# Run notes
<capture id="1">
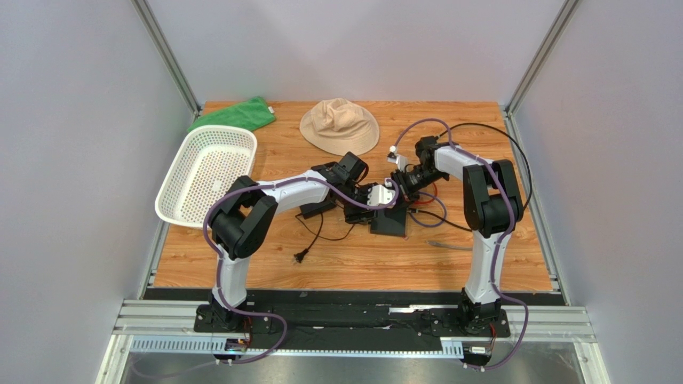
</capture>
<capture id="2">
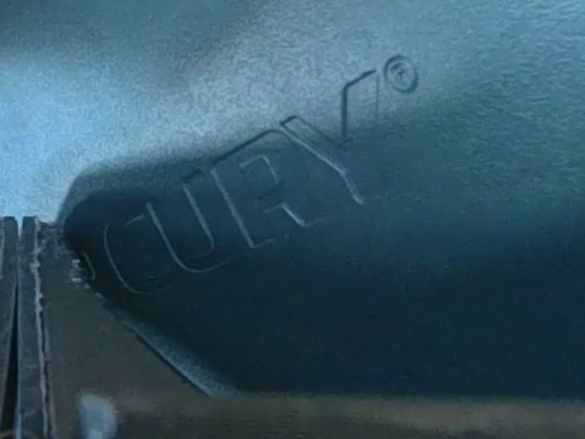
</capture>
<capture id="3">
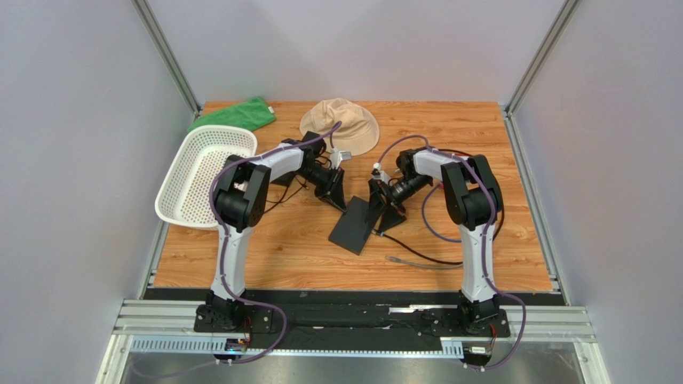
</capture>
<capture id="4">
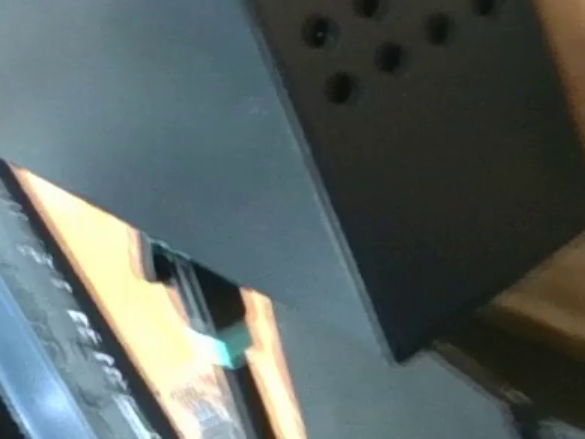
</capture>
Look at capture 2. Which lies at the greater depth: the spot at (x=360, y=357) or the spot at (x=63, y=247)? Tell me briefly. That would be the spot at (x=63, y=247).
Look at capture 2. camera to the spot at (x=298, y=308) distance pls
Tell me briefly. Roughly 105 mm from the viewpoint.
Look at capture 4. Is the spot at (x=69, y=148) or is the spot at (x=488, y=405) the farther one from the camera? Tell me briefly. I think the spot at (x=69, y=148).
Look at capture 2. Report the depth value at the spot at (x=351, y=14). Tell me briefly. Roughly 89 mm from the viewpoint.
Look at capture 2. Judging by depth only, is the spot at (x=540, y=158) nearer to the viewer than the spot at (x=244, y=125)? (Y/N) Y
